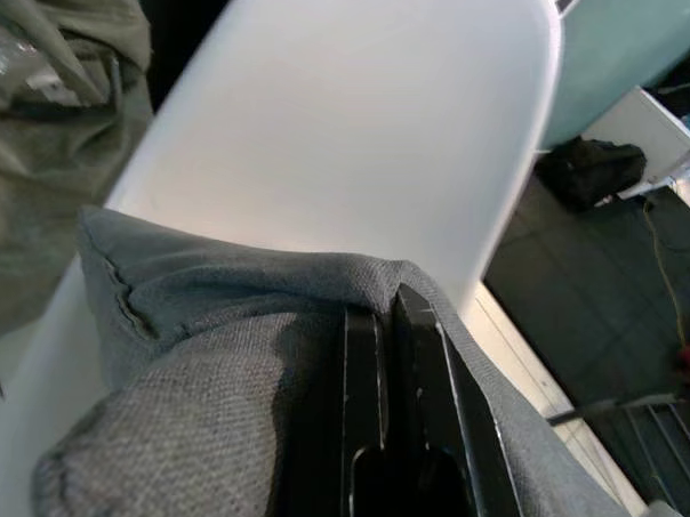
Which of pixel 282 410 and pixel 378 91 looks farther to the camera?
pixel 378 91

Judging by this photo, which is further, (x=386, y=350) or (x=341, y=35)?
(x=341, y=35)

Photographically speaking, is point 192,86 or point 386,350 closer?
point 386,350

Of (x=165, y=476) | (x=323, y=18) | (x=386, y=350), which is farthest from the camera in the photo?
(x=323, y=18)

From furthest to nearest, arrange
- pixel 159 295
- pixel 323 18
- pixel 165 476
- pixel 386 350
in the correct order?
pixel 323 18, pixel 159 295, pixel 386 350, pixel 165 476

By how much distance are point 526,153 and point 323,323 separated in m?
0.422

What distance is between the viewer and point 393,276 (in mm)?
104

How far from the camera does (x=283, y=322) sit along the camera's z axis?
9.6cm

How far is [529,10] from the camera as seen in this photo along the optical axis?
1.371 feet

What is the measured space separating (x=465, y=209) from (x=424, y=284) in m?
0.382

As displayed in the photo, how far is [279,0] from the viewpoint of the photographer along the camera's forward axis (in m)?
0.369

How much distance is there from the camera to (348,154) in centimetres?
43.8

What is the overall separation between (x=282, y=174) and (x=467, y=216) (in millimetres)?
192

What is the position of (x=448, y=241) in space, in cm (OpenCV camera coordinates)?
(10.7, -1.8, 48.5)

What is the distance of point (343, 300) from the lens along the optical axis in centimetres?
9.8

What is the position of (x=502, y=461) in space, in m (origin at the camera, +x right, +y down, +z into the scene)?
(0.021, 0.028, 0.063)

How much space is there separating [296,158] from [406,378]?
0.376 m

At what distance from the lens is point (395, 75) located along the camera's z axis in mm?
415

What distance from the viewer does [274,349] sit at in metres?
0.086

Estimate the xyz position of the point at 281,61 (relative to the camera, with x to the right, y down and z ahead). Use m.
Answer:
(-0.052, -0.163, 0.383)

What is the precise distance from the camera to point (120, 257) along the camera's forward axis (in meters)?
0.170

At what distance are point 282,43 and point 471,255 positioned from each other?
0.275 meters

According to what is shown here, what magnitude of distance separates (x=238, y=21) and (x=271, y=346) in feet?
1.232
